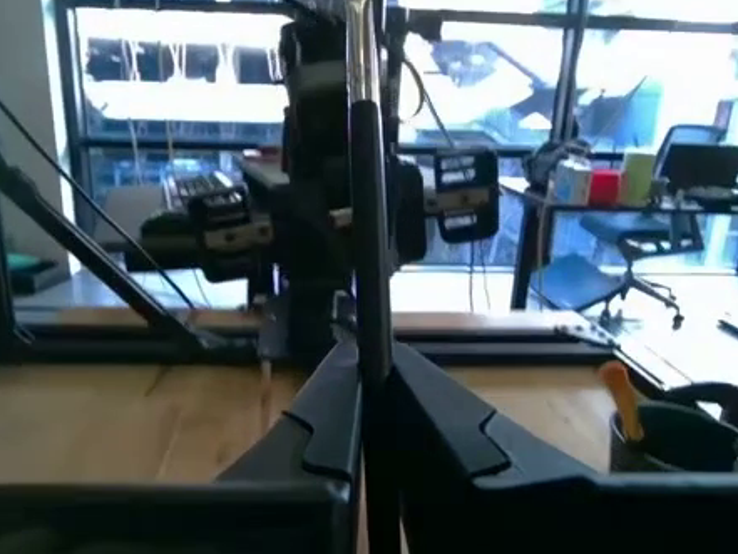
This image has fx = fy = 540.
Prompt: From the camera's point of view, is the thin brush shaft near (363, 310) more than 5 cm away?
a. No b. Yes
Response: b.

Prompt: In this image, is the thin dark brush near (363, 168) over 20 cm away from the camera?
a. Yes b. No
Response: b.

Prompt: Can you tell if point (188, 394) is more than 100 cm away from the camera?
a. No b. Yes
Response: a.

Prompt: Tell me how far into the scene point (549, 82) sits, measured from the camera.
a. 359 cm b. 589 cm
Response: a.

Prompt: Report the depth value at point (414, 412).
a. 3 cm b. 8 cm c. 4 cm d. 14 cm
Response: b.

